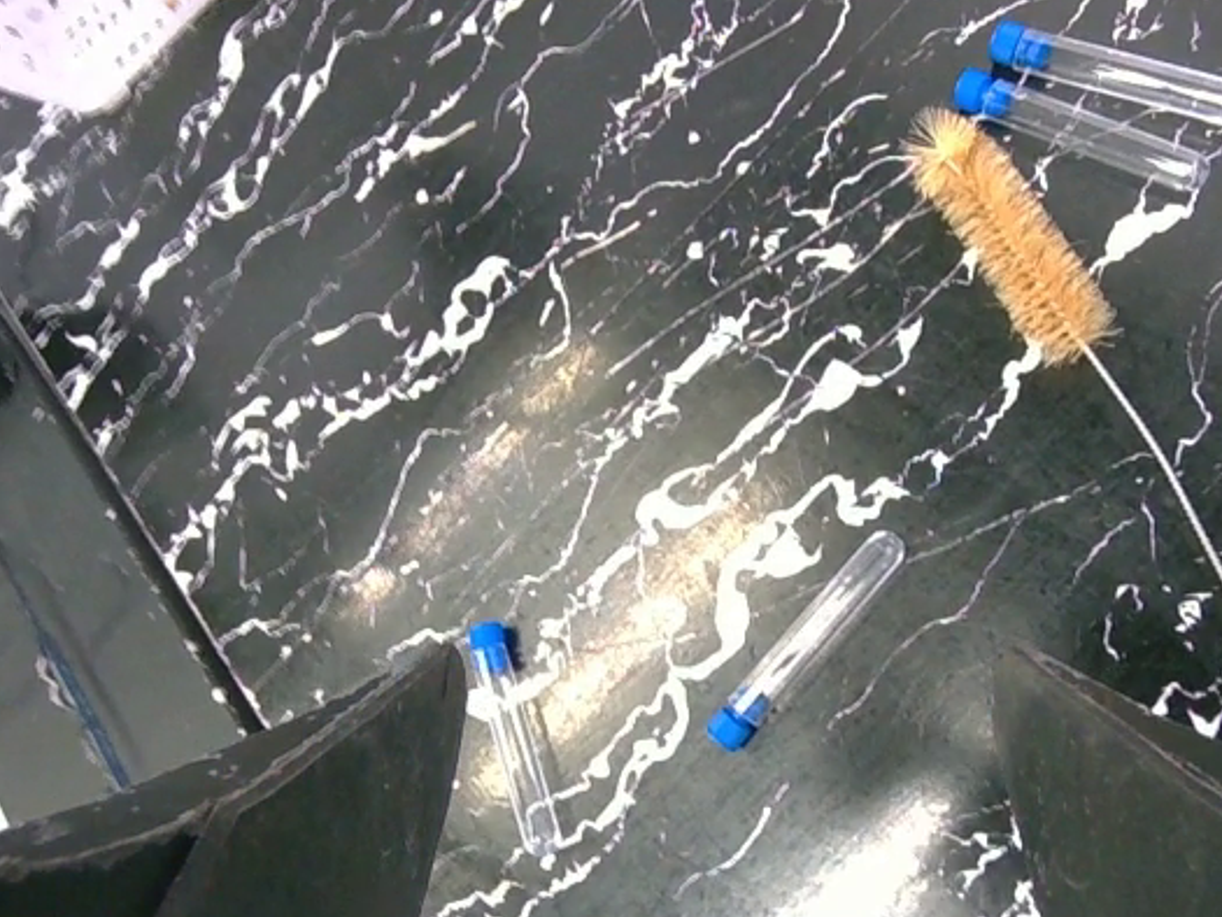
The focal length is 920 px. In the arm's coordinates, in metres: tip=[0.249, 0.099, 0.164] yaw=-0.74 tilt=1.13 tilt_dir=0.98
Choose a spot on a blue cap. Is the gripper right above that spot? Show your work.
Blue cap: pixel (1018, 47)
Spot straight below the gripper: (869, 714)
Gap right in the image ~ 0.063 m
Gap up in the image ~ 0.222 m
Image right, in the arm's axes = (cos(yaw), sin(yaw)) = (cos(-0.74), sin(-0.74)) = (0.738, -0.674)
Image up, in the arm's axes = (-sin(yaw), cos(yaw)) = (0.674, 0.738)
Move = gap right * image right + gap up * image up = 0.063 * (0.738, -0.674) + 0.222 * (0.674, 0.738) = (0.196, 0.121) m
New position = tip + move = (0.249, 0.099) + (0.196, 0.121) = (0.445, 0.220) m
Length of the move = sqrt(0.196**2 + 0.121**2) = 0.230 m
Lined up (within 0.02 m)? 0.230 >= 0.02, so no
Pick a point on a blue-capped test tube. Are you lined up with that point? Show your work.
Blue-capped test tube: pixel (510, 713)
Spot straight below the gripper: (869, 714)
Gap right in the image ~ -0.132 m
Gap up in the image ~ 0.003 m
Image right, in the arm's axes = (cos(yaw), sin(yaw)) = (cos(-0.74), sin(-0.74)) = (0.738, -0.674)
Image up, in the arm's axes = (-sin(yaw), cos(yaw)) = (0.674, 0.738)
Move = gap right * image right + gap up * image up = -0.132 * (0.738, -0.674) + 0.003 * (0.674, 0.738) = (-0.095, 0.091) m
New position = tip + move = (0.249, 0.099) + (-0.095, 0.091) = (0.154, 0.190) m
Length of the move = sqrt((-0.095)**2 + 0.091**2) = 0.132 m
Lined up (within 0.02 m)? 0.132 >= 0.02, so no
